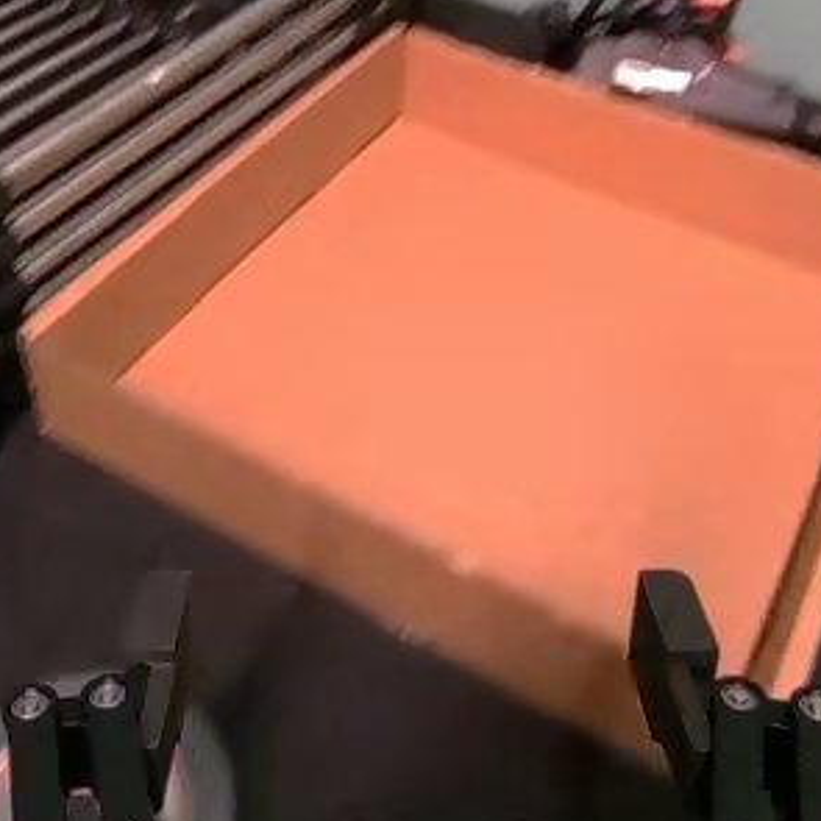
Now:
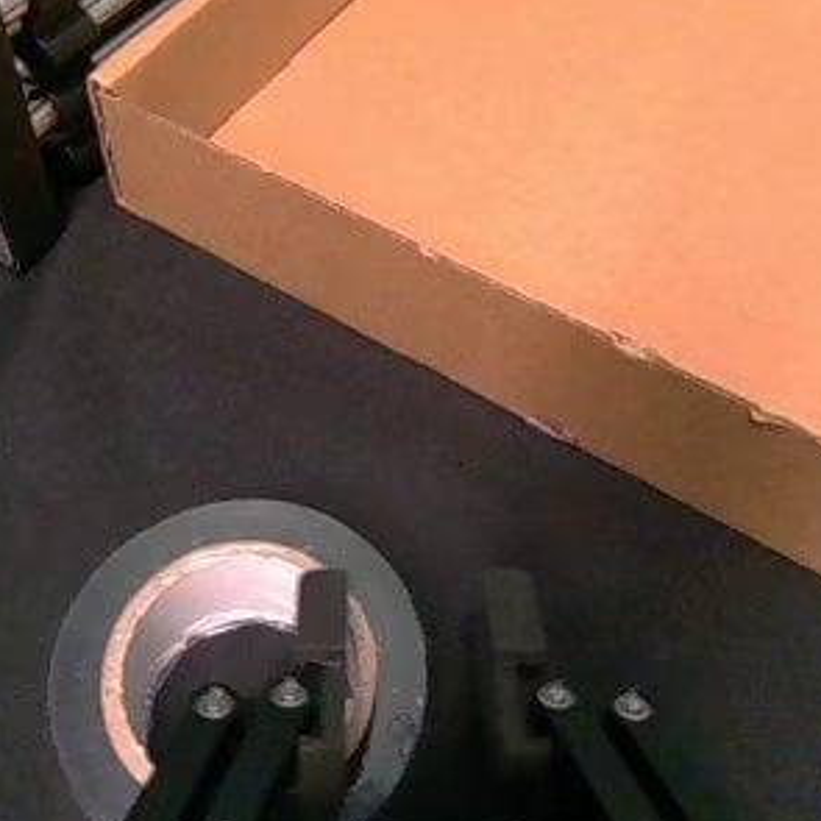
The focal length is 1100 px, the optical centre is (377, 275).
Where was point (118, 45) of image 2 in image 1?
[44, 299]
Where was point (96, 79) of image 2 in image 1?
[24, 332]
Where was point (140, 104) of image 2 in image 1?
[61, 352]
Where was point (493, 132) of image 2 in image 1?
[372, 363]
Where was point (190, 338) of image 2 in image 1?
[100, 552]
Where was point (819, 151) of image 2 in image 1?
[650, 378]
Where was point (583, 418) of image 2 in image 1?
[431, 621]
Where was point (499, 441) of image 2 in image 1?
[363, 641]
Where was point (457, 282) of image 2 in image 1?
[322, 506]
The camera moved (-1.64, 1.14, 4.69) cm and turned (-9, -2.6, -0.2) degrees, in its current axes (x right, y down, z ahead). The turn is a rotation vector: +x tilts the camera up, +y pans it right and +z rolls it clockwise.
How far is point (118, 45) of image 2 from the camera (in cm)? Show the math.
Match in image 1: (44, 299)
Lens distortion: small
Without the rotation = (44, 299) rotated by (9, 2.6, 0.2) degrees = (95, 125)
Shift in y = 125 − 45 = 80 px
Pixels from centre = 125 − 275 = -150 px
Depth = (focal length × move down − pixels from centre × move ahead) ÷ shift = (1100 × 1.14 − (-150) × 4.69) ÷ 80 = (1254 − (-703.5)) ÷ 80 = 1957.5 ÷ 80 = 24.5 cm
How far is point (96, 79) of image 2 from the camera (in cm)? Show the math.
Match in image 1: (24, 332)
Lens distortion: small
Without the rotation = (24, 332) rotated by (9, 2.6, 0.2) degrees = (77, 158)
Shift in y = 158 − 79 = 79 px
Pixels from centre = 158 − 275 = -117 px
Depth = (focal length × move down − pixels from centre × move ahead) ÷ shift = (1100 × 1.14 − (-117) × 4.69) ÷ 79 = (1254 − (-548.73)) ÷ 79 = 1802.73 ÷ 79 = 22.8 cm
